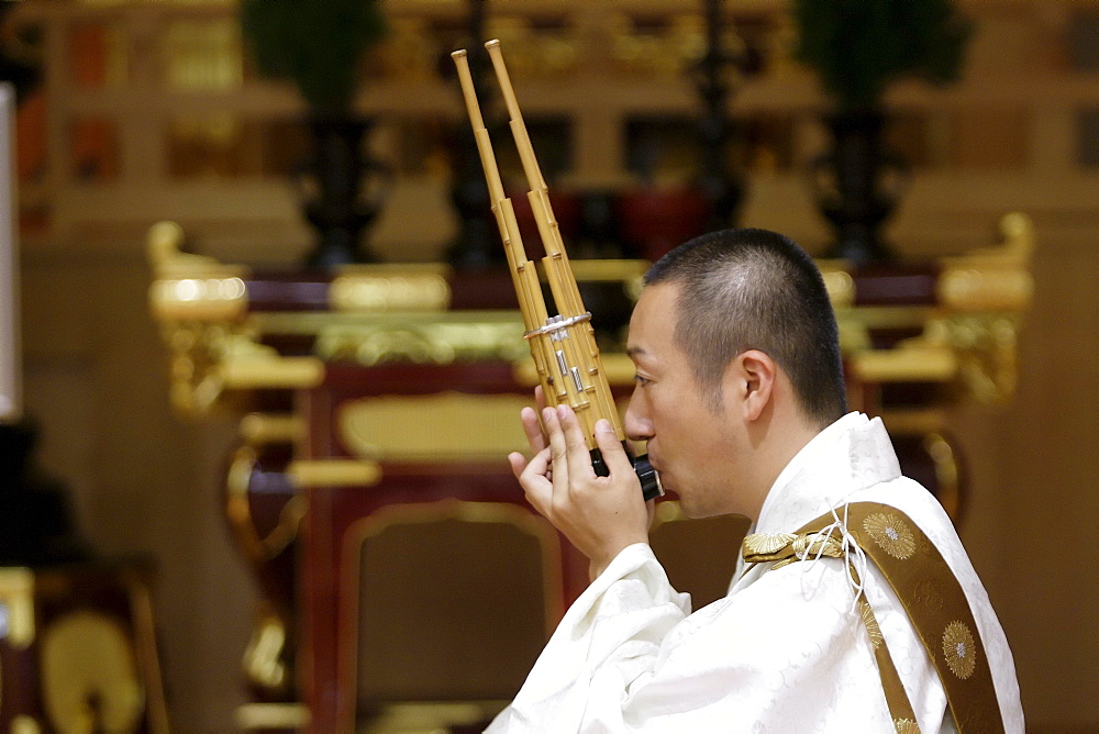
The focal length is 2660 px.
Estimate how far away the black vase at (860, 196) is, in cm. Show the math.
Endpoints: (860, 108), (853, 263)
Physical span ≈ 34.5 cm
Span in the image = sqrt((860 - 853)^2 + (263 - 108)^2) = 155 px
Distance from the camera = focal length * physical span / span in the image = 2660 * 34.5 / 155 = 592.1 cm
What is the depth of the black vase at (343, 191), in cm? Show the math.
Endpoints: (341, 114), (340, 265)
Physical span ≈ 33.3 cm
Span in the image = sqrt((341 - 340)^2 + (265 - 114)^2) = 151 px
Distance from the camera = focal length * physical span / span in the image = 2660 * 33.3 / 151 = 586.6 cm
